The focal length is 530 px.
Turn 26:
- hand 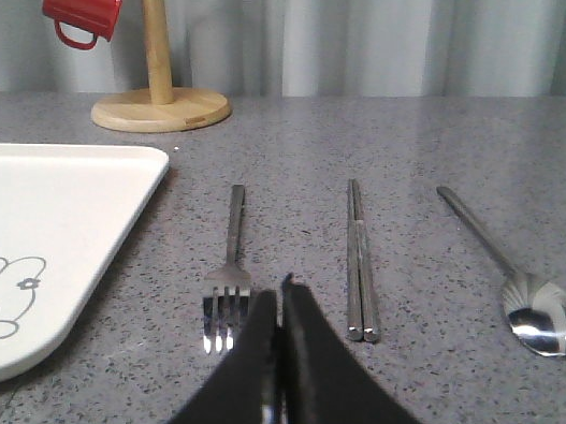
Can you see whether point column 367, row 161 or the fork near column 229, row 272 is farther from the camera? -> point column 367, row 161
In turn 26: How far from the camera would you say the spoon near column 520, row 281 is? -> 11.4 inches
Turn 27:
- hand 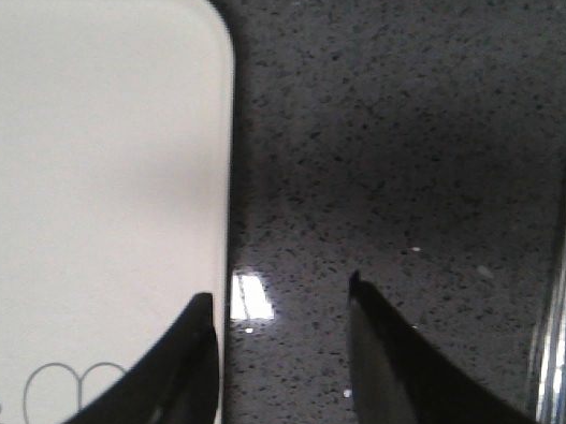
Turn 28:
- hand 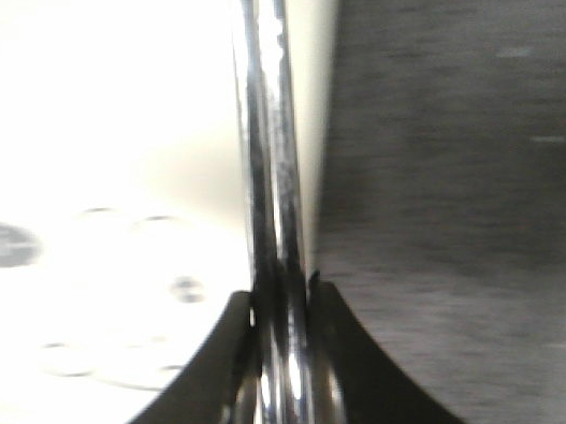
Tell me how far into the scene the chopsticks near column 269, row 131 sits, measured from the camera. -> 3.8 inches
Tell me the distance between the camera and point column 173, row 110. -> 7.2 inches
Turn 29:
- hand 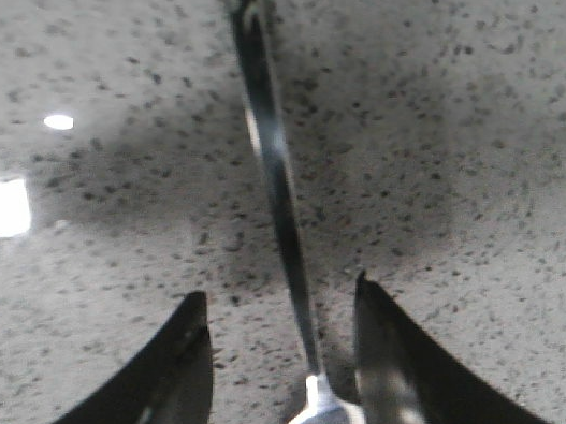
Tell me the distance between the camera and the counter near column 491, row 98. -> 5.4 inches
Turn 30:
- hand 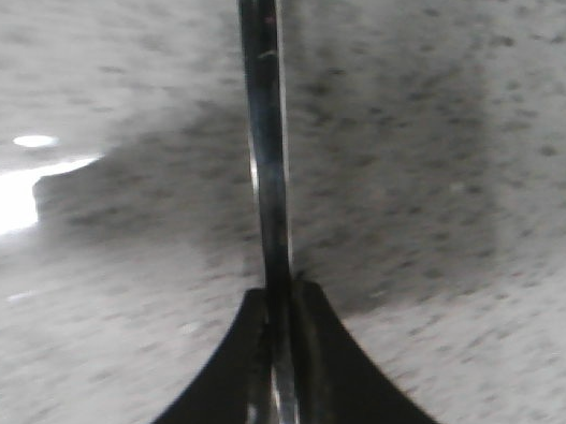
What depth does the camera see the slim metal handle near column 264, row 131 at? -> 4.4 inches
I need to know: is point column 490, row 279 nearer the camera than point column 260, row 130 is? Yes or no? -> no
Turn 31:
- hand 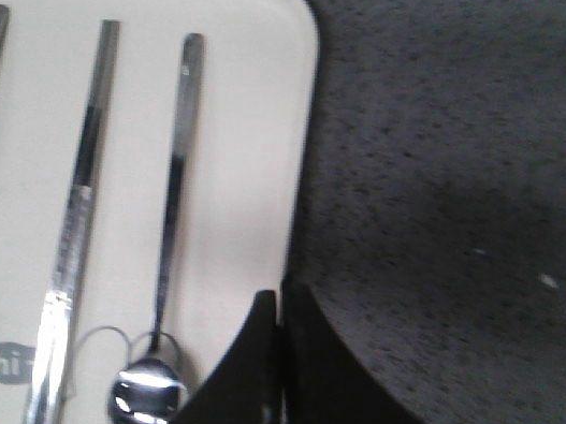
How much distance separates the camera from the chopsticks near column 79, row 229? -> 9.3 inches
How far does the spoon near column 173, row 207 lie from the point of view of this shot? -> 9.2 inches
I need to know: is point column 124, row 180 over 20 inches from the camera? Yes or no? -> no
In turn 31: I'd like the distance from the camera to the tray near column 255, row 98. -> 9.1 inches
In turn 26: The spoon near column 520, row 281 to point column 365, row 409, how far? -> 9.7 inches
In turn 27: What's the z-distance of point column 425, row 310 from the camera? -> 9.1 inches
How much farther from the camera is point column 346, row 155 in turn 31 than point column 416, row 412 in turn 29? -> 6.3 inches
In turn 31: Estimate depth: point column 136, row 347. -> 9.2 inches
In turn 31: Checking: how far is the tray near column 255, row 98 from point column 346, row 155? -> 1.9 inches
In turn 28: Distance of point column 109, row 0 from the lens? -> 6.9 inches
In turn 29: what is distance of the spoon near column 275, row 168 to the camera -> 5.3 inches
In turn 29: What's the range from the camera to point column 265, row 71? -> 4.9 inches
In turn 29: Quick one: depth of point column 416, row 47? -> 5.1 inches
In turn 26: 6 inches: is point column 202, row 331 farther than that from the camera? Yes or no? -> yes
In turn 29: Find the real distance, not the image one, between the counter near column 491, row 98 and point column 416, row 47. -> 1.0 inches
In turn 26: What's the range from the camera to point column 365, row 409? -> 2.8 inches
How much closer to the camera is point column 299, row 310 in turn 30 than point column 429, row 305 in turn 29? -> 2.2 inches
